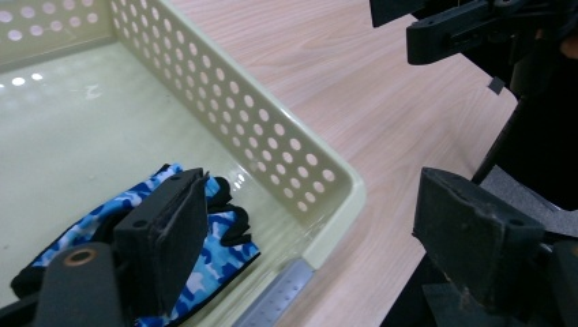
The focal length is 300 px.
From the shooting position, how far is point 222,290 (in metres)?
0.195

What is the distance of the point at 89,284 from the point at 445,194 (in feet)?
0.273

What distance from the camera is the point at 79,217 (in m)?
0.194

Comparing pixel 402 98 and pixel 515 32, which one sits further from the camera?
pixel 402 98

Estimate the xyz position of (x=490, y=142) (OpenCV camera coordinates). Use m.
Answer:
(0.267, -0.027, 0.385)

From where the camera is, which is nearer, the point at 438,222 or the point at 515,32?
the point at 438,222

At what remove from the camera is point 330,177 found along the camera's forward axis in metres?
0.188

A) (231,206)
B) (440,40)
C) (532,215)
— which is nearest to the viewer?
(440,40)

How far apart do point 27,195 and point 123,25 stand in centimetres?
16.6

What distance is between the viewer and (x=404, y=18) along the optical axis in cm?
52.0

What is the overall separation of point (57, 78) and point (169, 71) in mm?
92

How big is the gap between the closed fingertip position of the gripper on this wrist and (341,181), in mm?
74

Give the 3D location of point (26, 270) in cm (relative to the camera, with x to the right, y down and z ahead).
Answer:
(-12.3, 5.1, 13.8)

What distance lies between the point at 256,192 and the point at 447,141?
0.258 metres

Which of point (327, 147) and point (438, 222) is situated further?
point (327, 147)

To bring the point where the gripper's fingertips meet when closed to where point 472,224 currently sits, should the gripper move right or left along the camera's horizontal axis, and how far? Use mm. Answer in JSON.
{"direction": "right", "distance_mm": 33}

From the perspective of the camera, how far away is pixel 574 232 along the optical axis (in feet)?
4.717

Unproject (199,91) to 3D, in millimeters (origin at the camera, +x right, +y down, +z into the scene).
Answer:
(-71, -57, 238)

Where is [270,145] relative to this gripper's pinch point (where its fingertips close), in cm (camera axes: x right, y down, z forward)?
(-2.3, -1.9, 9.9)

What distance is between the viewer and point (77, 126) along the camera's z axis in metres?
0.228

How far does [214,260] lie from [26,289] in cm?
9.0

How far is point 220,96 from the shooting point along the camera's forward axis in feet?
0.725

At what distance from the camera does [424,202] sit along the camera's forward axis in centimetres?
8.7

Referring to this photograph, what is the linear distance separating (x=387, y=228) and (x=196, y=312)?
17.4cm

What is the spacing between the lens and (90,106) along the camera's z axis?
24.0cm

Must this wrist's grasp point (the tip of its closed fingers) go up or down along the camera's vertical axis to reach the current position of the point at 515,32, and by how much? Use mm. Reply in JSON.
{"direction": "up", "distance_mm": 84}

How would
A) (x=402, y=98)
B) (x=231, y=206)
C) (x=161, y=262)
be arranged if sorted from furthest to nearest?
(x=402, y=98)
(x=231, y=206)
(x=161, y=262)
